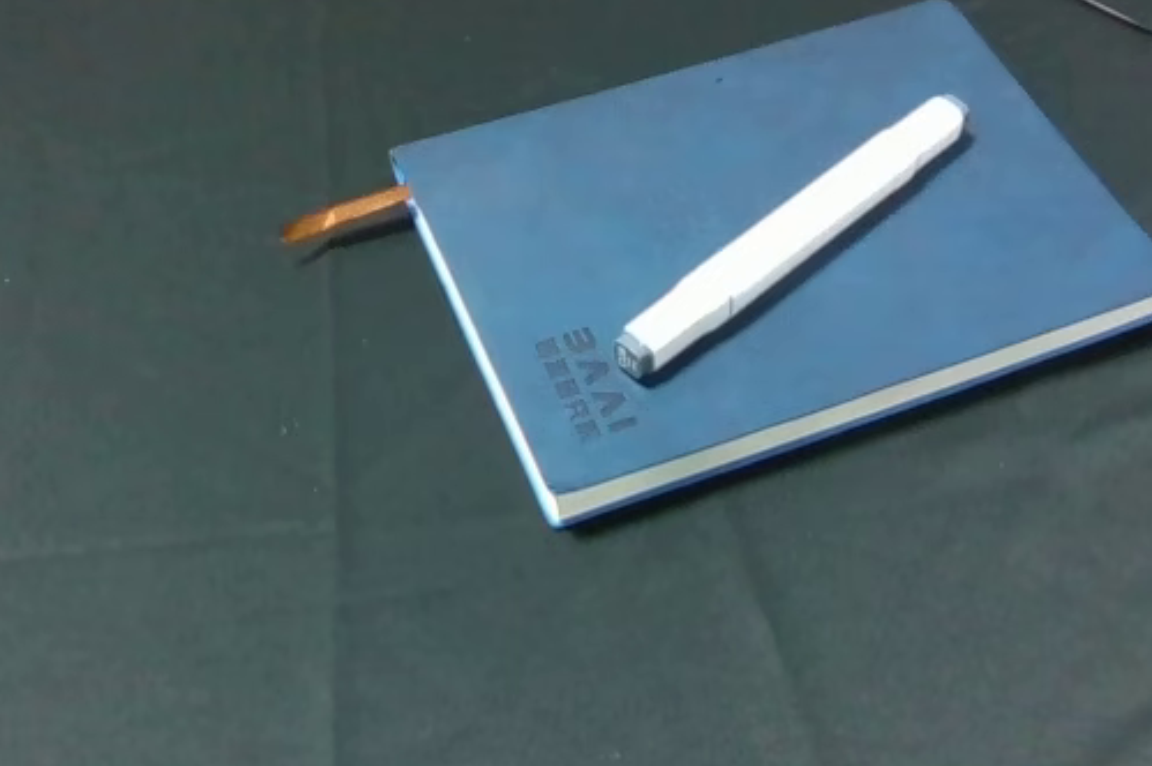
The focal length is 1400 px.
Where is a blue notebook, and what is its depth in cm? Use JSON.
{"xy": [566, 211], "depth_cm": 44.5}
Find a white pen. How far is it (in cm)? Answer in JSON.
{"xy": [834, 199], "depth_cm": 43.2}
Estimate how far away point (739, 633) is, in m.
0.381
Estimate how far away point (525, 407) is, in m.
0.401
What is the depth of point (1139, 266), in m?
0.429
